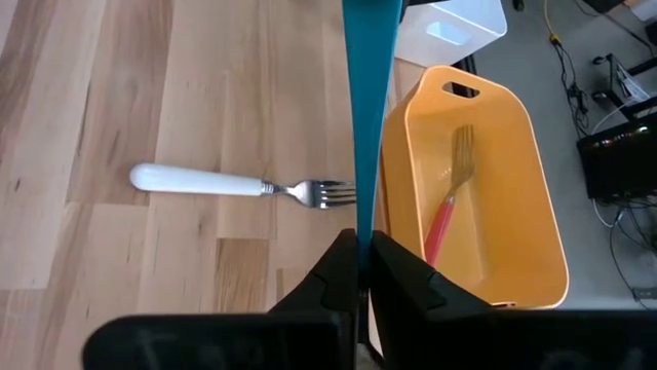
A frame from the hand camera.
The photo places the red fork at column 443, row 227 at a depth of 12.5 inches.
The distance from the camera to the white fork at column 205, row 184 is 9.1 inches.
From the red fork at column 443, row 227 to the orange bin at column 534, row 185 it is 3.7 inches.
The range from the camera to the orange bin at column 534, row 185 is 12.4 inches.
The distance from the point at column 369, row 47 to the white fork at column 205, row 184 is 7.3 inches.
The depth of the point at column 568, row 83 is 106.0 inches.
